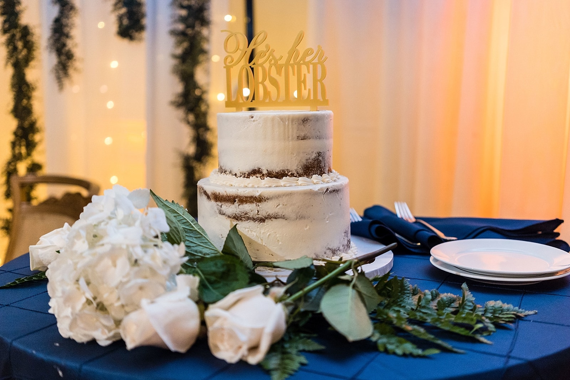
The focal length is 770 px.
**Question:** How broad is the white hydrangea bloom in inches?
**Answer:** about 6.7 in

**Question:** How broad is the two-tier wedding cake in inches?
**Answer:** about 7.8 in

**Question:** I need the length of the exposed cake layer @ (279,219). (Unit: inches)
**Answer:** about 7.9 in

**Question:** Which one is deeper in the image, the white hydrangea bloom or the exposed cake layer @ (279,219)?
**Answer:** the exposed cake layer

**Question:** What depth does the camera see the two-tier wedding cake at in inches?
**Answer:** about 40.2 in

